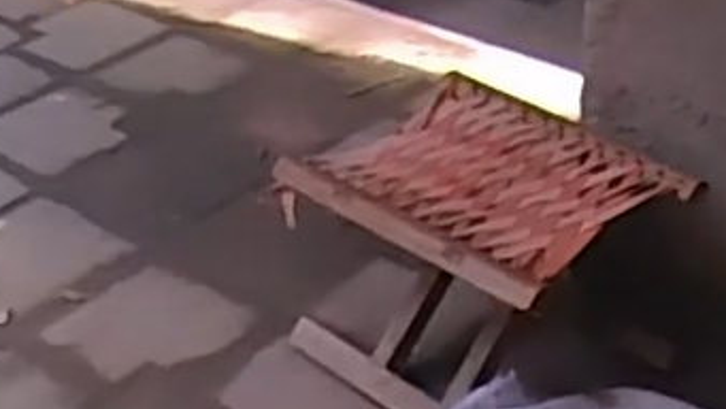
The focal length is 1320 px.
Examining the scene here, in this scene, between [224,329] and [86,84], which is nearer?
[224,329]

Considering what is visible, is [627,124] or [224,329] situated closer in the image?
[627,124]

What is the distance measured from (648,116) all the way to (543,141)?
10.8 cm

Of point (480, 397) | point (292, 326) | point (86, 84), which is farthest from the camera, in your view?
point (86, 84)

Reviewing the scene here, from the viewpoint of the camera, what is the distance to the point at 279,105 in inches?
72.52

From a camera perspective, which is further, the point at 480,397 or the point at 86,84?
the point at 86,84

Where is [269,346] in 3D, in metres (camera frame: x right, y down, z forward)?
(-0.100, 0.152, 1.439)

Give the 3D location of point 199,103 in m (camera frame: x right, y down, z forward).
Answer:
(-0.229, -0.142, 1.877)

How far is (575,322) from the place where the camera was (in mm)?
1404

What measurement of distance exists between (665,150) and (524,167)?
0.152 m

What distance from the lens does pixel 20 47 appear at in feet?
6.819

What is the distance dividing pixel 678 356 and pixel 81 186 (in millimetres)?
794

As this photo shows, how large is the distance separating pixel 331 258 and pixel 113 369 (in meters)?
0.287

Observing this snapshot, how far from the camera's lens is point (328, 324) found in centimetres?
142.0

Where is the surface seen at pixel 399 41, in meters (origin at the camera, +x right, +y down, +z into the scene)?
(0.057, -0.257, 2.080)

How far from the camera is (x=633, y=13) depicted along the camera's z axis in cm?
125.8

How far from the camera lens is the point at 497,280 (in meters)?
1.137

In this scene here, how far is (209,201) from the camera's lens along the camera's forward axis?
1656mm

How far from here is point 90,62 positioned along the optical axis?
6.588ft

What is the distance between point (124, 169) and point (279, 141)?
0.204m

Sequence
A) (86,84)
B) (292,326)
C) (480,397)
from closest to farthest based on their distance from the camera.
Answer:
(480,397), (292,326), (86,84)

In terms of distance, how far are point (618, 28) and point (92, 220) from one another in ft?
2.356

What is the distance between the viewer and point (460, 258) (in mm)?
1156
